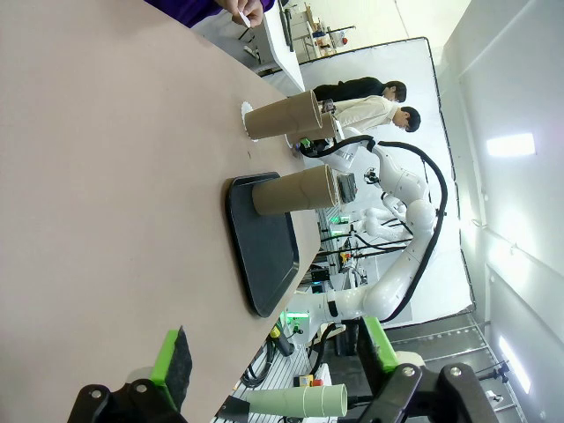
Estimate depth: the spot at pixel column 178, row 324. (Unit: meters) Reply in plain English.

The photo places the spot at pixel column 178, row 324 at a depth of 0.35 metres.

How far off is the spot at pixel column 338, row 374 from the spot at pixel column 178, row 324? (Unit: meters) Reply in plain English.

The Euclidean distance from the spot at pixel column 178, row 324 to the spot at pixel column 338, row 374 measures 3.18 metres.

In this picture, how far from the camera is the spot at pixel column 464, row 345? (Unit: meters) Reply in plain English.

In this image, the depth of the spot at pixel column 464, row 345 is roughly 3.15 metres.

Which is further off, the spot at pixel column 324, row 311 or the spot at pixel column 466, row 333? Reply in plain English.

When the spot at pixel column 324, row 311 and the spot at pixel column 466, row 333 are compared by camera distance, the farther is the spot at pixel column 466, row 333.

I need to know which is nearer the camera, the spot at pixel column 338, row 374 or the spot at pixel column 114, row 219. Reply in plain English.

Out of the spot at pixel column 338, row 374 and the spot at pixel column 114, row 219, closest to the camera is the spot at pixel column 114, row 219.

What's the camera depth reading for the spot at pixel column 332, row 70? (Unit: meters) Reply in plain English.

The range from the camera to the spot at pixel column 332, row 70 is 3.34 metres.

